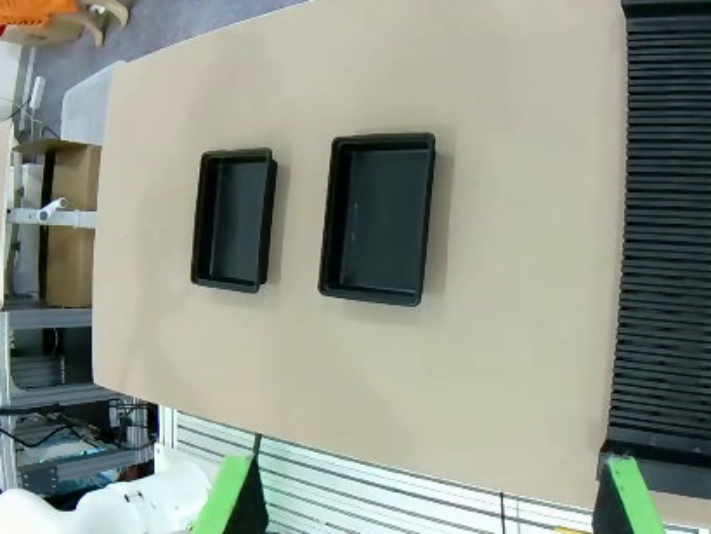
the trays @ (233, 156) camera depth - 33.2 inches
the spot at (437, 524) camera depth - 32.2 inches
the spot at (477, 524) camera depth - 30.8 inches
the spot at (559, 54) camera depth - 23.7 inches
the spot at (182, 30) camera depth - 93.6 inches
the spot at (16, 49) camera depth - 125.4 inches
